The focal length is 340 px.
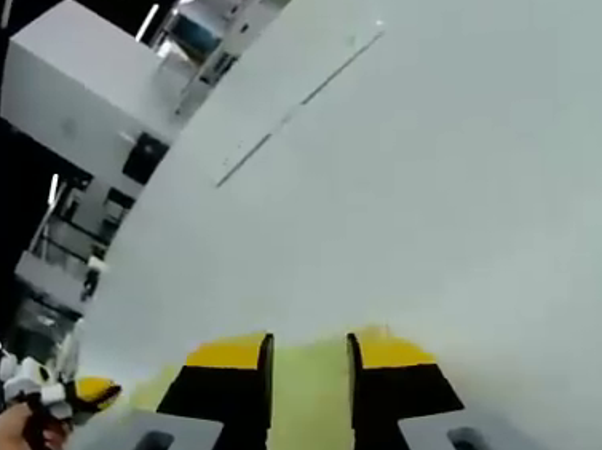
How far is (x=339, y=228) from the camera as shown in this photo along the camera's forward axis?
211mm

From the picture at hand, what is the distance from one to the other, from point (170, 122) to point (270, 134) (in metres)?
2.728

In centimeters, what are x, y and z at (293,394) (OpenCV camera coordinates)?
(-0.5, 9.2, 16.5)

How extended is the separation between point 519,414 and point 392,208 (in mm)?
125

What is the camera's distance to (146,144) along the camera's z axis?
100.99 inches

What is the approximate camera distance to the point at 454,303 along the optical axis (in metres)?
0.128

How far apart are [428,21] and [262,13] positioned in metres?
2.108

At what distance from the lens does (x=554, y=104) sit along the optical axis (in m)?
0.115

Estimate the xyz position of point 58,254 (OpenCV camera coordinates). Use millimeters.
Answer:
(-5442, 823, 6179)

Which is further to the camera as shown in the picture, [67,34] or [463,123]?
[67,34]

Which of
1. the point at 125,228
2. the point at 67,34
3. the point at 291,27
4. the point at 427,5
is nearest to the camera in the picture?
the point at 427,5

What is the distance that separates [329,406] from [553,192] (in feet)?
0.446

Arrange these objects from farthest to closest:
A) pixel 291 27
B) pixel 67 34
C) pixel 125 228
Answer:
pixel 67 34, pixel 125 228, pixel 291 27

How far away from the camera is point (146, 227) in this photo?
83.0 centimetres

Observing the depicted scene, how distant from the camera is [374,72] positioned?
0.257 m

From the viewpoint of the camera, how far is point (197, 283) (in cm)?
36.7

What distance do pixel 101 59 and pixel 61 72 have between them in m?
0.441

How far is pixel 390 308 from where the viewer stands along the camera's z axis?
0.504 feet

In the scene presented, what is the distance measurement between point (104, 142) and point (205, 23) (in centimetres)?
158.7

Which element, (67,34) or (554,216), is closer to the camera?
(554,216)

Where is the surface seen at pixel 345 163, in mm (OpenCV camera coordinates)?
(32, -43, 236)

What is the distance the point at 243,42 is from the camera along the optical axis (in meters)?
2.030

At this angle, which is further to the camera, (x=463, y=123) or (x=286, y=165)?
(x=286, y=165)
